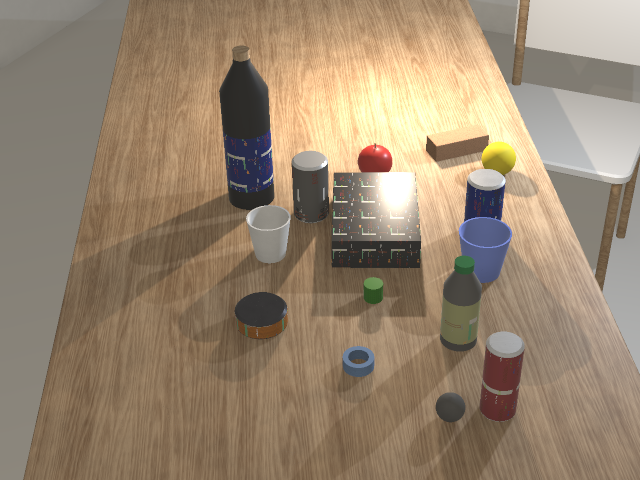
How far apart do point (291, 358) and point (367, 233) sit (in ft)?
0.940

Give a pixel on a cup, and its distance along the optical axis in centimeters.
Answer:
(485,236), 173.6 centimeters

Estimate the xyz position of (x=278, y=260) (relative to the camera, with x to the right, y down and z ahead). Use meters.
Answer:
(-0.073, 0.036, 1.770)

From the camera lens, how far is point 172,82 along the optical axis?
2.330 m

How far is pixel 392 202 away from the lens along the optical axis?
5.942ft

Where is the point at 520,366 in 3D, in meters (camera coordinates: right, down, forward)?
(0.279, 0.176, 1.398)

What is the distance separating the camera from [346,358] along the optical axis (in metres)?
1.541

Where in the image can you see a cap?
[373, 290]

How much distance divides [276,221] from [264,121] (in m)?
0.184

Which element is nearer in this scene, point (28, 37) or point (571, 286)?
point (571, 286)

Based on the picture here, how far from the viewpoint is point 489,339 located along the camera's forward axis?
4.589 feet

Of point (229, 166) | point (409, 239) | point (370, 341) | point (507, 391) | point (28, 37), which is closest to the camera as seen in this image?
point (507, 391)

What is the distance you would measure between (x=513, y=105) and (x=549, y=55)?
2101 mm

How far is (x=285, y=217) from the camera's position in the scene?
1765 mm

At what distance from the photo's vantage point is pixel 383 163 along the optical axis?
1.943 m

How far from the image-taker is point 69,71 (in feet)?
13.649

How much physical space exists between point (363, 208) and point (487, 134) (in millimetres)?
388

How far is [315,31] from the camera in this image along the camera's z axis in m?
2.538

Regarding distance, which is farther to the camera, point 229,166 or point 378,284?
point 229,166
